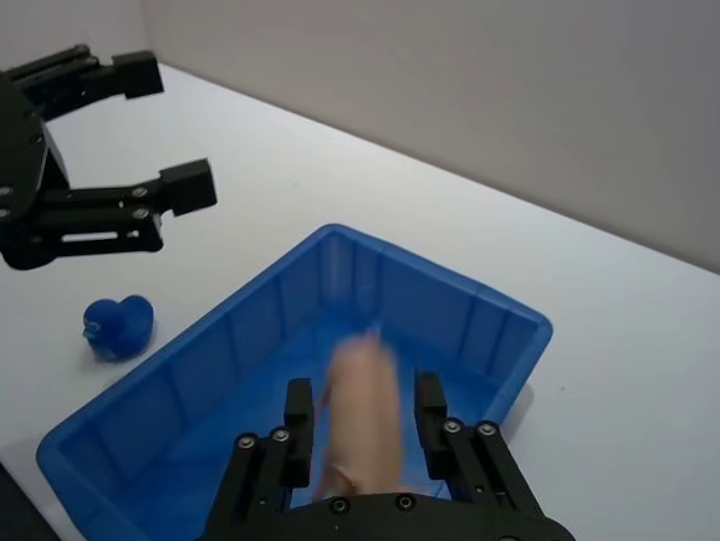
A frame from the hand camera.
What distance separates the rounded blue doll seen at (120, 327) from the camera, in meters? 0.346 m
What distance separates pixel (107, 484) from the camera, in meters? 0.267 m
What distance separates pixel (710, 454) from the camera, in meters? 0.320 m
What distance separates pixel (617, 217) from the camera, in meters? 0.503 m
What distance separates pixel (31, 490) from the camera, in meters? 0.287 m
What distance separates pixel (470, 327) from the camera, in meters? 0.338 m
